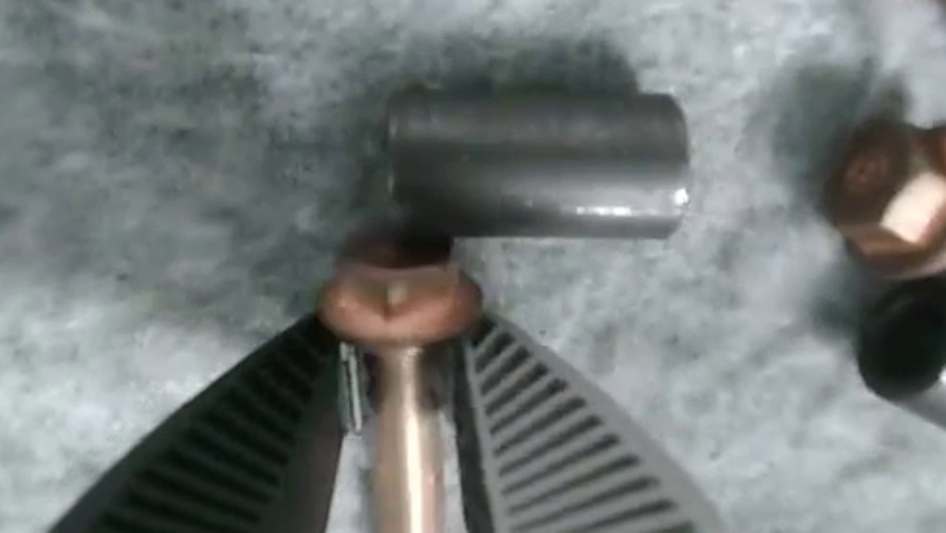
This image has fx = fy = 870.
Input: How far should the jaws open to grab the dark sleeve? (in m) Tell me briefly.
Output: The true width of the dark sleeve is 0.018 meters.
